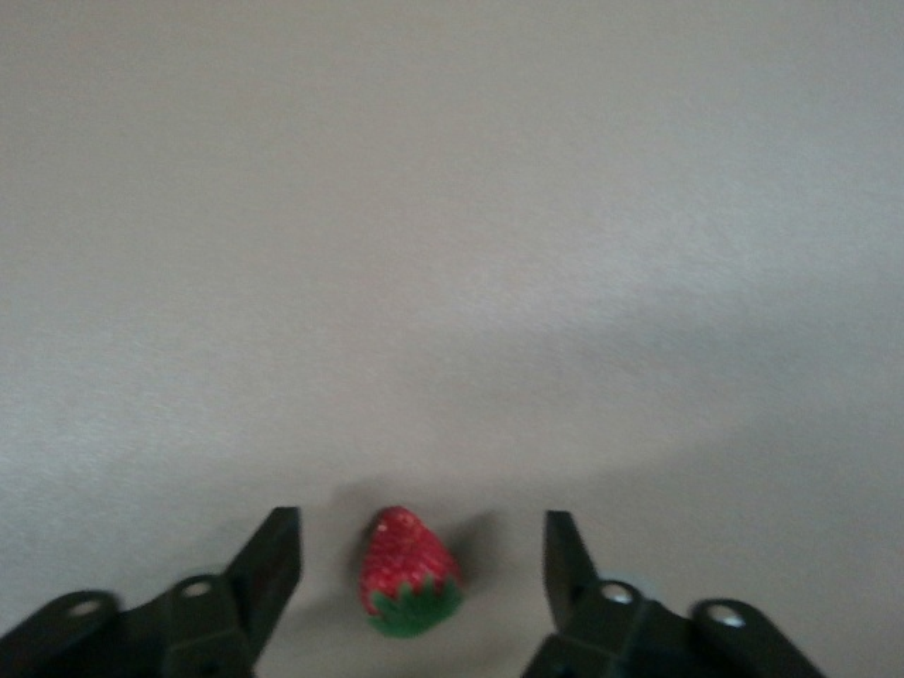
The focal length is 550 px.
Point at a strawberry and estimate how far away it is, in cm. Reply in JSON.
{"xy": [410, 572], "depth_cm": 15.3}
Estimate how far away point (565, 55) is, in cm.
20.3
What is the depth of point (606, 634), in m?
0.10
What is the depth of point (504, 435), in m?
0.19
